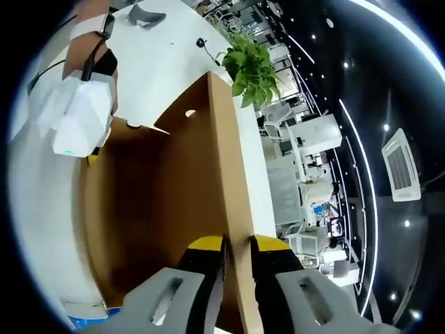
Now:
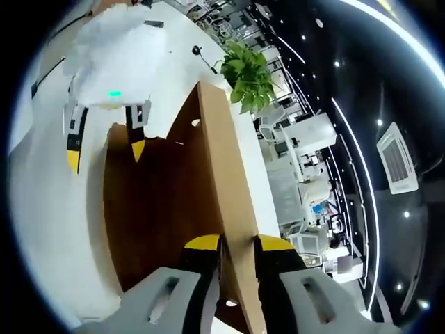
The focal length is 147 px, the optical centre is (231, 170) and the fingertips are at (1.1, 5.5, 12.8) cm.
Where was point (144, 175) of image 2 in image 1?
[131, 165]
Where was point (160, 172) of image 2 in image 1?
[147, 163]
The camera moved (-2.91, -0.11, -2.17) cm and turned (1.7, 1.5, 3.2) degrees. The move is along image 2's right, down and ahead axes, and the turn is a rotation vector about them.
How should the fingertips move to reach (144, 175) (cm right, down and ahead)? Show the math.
Match in image 1: (131, 165)
Lens distortion: too large to triangulate
Estimated depth ≈ 27.4 cm
Right of the camera ≈ -18.6 cm
Down from the camera ≈ 1.1 cm
Offset = (right, down, depth) - fingertips = (-18.6, 1.1, 27.4) - (1.1, 5.5, 12.8) = (-19.7, -4.4, 14.6) cm
Would the fingertips close on that exact spot? no
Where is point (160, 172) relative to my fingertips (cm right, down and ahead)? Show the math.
Match in image 1: (147, 163)
Lens distortion: too large to triangulate
Estimated depth ≈ 28.9 cm
Right of the camera ≈ -15.1 cm
Down from the camera ≈ 0.5 cm
Offset = (right, down, depth) - fingertips = (-15.1, 0.5, 28.9) - (1.1, 5.5, 12.8) = (-16.2, -5.0, 16.1) cm
Would the fingertips close on that exact spot? no
